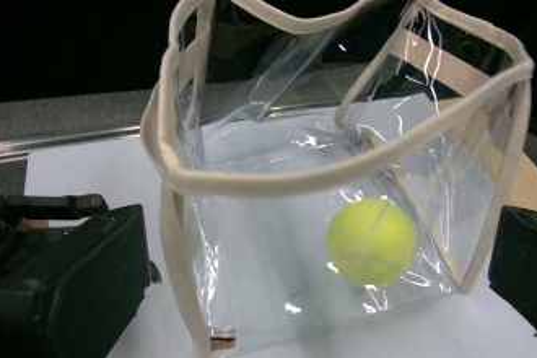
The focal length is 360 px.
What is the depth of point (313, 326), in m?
0.303
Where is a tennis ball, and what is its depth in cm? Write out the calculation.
Pixel: (371, 231)
Endpoints: (327, 241), (415, 241)
Size in pixels = 415 - 327 = 88 px
Actual size ≈ 8.6 cm
Depth = focal length · actual size / size in pixels = 360 · 8.6 / 88 = 35.2 cm
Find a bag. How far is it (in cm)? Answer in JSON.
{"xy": [329, 108], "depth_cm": 42.9}
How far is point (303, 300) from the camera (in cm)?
31.5
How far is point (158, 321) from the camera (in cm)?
29.6
